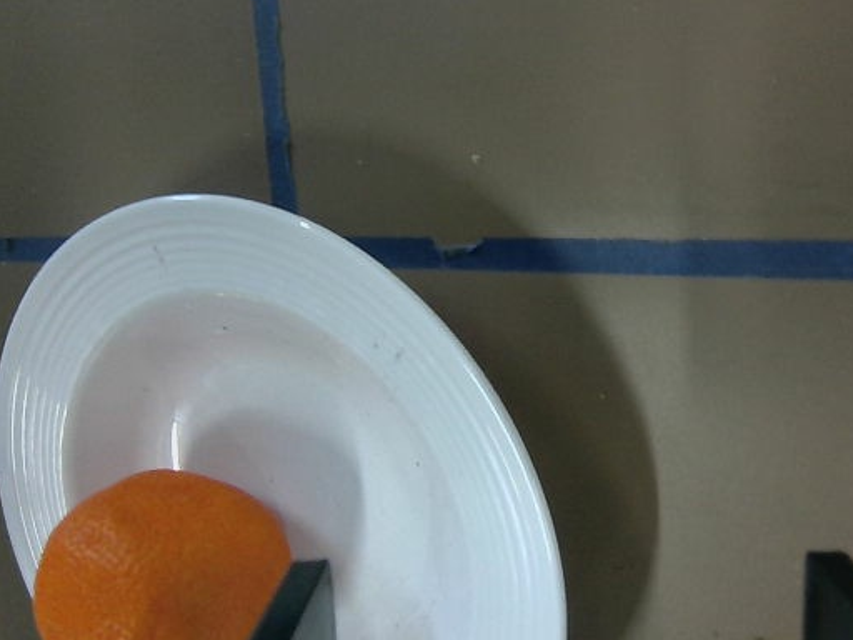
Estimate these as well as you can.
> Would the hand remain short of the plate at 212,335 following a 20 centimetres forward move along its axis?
No.
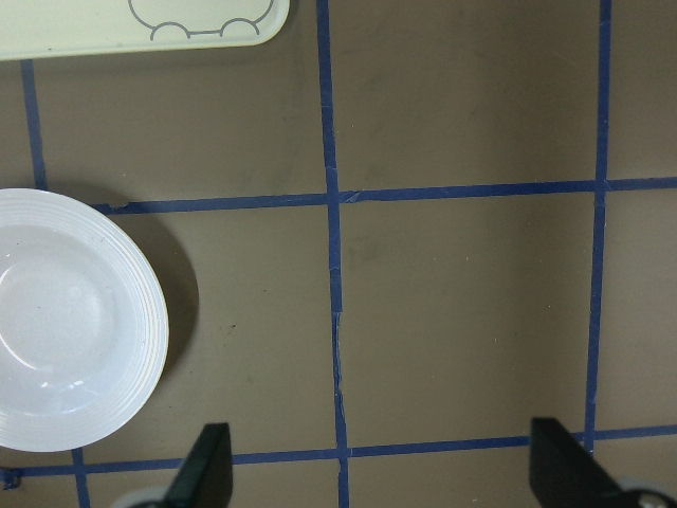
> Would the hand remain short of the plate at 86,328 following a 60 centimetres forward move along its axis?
No.
